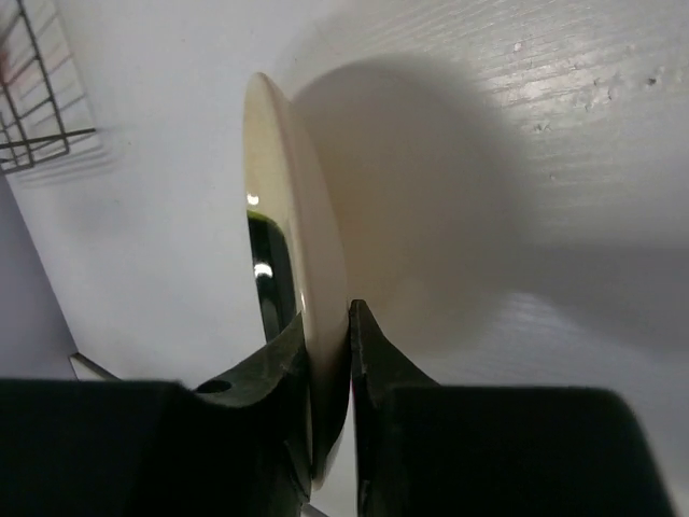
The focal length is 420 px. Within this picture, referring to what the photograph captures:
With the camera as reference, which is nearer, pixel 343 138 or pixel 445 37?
pixel 445 37

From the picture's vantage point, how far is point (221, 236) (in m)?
0.266

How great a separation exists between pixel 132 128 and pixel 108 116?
40mm

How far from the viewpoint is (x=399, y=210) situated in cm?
16.6

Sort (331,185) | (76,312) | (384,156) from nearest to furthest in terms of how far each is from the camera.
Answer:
(384,156), (331,185), (76,312)

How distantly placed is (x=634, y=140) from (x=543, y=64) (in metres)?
0.032

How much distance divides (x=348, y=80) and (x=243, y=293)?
0.517ft

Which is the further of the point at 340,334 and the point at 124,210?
the point at 124,210

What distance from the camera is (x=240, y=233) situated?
24.9cm

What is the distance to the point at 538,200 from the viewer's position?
0.426 feet

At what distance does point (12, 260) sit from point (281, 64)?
29.01 inches

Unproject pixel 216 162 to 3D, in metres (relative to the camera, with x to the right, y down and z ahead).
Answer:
(-0.078, -0.053, 0.241)

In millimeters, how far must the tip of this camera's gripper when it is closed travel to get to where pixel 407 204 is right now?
49

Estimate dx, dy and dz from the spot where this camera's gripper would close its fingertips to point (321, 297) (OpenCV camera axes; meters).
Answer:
(-0.003, -0.008, -0.037)

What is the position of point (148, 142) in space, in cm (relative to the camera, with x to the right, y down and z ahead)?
(-14.3, -7.8, 29.1)

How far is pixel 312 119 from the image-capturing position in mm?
181

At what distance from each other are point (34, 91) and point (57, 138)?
0.062 m

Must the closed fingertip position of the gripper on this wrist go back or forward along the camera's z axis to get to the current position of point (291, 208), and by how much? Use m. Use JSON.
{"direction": "back", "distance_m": 0.036}

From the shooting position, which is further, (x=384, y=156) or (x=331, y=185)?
(x=331, y=185)

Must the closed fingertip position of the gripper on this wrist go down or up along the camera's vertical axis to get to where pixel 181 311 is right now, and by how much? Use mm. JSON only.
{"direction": "down", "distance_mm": 28}

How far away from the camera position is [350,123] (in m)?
0.168

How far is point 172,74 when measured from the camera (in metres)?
0.243

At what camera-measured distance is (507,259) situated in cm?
14.3

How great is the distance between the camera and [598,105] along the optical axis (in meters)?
0.112

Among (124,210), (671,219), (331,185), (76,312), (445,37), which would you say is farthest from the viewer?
(76,312)

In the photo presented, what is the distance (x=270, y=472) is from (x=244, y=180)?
0.166 m

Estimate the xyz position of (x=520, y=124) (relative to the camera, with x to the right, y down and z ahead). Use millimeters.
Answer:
(50, -39, 126)
